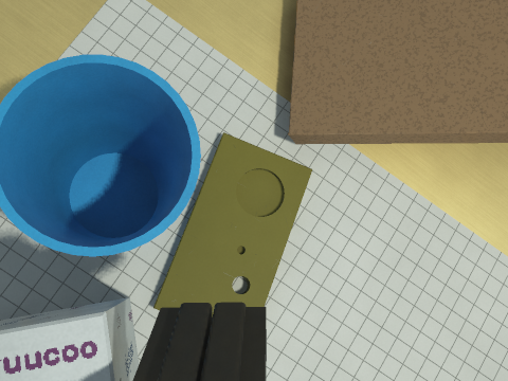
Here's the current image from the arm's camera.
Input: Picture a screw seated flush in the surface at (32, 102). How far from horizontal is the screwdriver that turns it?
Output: 6 deg.
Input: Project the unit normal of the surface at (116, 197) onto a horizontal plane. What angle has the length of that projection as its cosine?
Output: 90 deg.
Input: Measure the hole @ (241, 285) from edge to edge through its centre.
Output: 0.9cm.
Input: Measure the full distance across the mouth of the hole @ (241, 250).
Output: 0.4cm.
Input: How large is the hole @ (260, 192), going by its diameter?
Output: 2.5cm.
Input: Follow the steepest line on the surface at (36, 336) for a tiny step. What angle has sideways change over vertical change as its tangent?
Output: 90 deg.
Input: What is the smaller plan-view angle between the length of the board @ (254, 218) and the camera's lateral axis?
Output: 70 deg.
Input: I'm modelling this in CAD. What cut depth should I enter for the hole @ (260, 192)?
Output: 0.3cm.
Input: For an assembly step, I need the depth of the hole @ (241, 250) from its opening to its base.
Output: 0.3cm.
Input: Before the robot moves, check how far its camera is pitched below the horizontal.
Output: 76 deg.
